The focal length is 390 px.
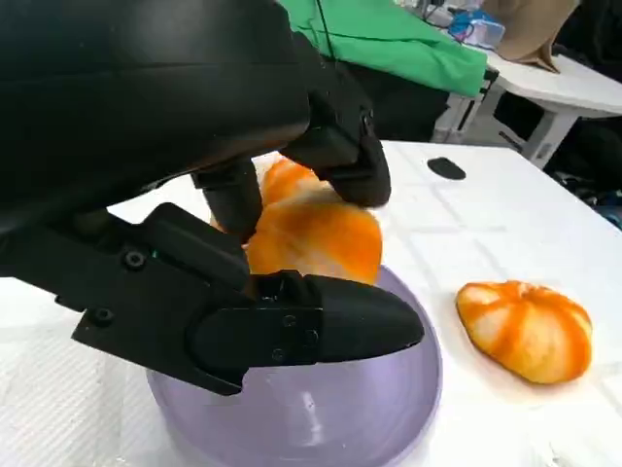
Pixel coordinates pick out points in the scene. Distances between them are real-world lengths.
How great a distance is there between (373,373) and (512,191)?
0.410 metres

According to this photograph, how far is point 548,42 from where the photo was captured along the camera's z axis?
962 millimetres

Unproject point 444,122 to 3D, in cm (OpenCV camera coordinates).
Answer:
(27.0, -23.8, 80.3)

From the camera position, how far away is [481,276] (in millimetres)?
386

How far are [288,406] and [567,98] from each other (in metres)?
0.970

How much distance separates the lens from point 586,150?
4.459ft

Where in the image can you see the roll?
[316,238]

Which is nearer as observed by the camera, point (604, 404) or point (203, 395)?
point (203, 395)

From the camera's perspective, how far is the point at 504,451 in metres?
0.247

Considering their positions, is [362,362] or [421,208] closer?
[362,362]

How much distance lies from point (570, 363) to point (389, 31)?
67.9 cm

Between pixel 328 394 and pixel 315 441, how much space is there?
33 mm

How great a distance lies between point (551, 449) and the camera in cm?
25.5

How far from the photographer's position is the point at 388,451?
0.211m

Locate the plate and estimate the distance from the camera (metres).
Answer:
(321, 419), 0.237 metres

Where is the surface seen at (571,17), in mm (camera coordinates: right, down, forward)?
(861, -736, 1273)

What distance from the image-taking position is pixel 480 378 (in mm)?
288

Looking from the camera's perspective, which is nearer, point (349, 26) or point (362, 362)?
point (362, 362)

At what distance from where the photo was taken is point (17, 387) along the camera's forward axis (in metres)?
0.219
